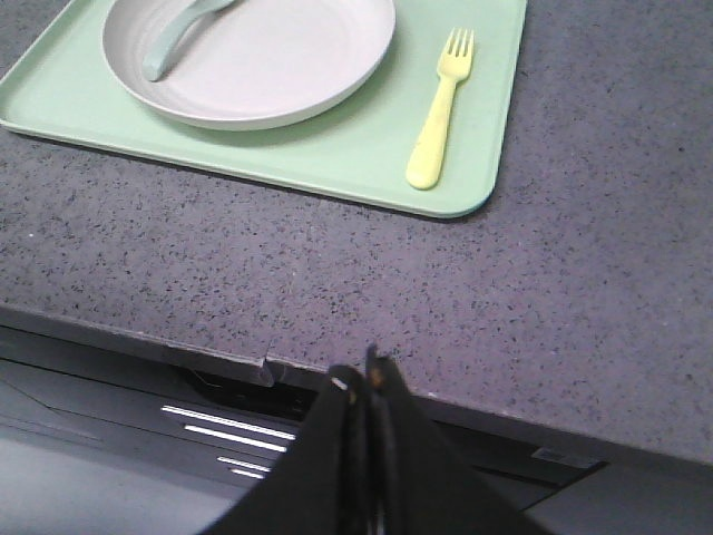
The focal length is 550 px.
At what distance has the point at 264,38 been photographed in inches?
17.60

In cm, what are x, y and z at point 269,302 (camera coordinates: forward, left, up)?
(33.1, 5.1, -2.9)

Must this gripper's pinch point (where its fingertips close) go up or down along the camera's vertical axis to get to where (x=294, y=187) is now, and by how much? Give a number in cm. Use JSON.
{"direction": "up", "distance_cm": 7.6}

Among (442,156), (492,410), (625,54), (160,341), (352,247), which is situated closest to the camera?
(492,410)

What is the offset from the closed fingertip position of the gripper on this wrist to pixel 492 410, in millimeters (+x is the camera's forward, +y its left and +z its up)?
(177, -72, -51)

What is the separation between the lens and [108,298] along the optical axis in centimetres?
33.4

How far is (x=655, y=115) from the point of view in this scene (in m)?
0.40

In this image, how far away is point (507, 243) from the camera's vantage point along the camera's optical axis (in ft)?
1.14

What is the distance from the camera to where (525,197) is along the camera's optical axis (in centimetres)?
36.7

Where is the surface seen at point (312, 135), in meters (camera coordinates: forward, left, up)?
(0.397, 0.029, 0.086)

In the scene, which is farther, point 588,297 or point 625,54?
point 625,54

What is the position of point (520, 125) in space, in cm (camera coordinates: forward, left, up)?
(40.1, -12.2, 9.4)

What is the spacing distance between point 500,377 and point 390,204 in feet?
0.41

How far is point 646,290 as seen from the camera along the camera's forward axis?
33.0cm

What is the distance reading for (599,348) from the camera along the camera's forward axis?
311 mm

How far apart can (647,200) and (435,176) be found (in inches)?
5.50

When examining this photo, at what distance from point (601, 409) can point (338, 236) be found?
0.18 m

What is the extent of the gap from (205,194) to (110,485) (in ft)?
3.15

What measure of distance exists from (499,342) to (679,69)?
0.918 ft

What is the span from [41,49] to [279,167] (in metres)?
0.23

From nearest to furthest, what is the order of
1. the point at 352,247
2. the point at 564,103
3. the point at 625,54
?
the point at 352,247, the point at 564,103, the point at 625,54

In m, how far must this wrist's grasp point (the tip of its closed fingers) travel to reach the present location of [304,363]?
0.20

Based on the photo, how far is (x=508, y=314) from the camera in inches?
12.72

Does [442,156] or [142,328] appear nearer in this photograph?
[142,328]

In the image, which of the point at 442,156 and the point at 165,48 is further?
the point at 165,48

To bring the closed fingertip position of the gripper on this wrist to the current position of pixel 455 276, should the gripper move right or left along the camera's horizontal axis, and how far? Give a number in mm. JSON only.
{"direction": "right", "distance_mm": 60}

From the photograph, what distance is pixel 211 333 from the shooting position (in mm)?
321
